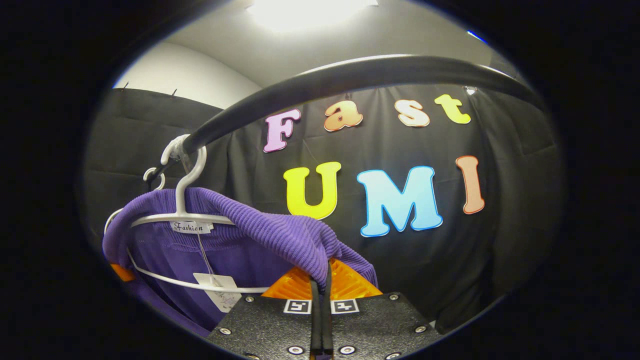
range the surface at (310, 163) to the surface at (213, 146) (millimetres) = 893
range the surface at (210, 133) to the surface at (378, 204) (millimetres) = 649
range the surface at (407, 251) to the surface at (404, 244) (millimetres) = 38
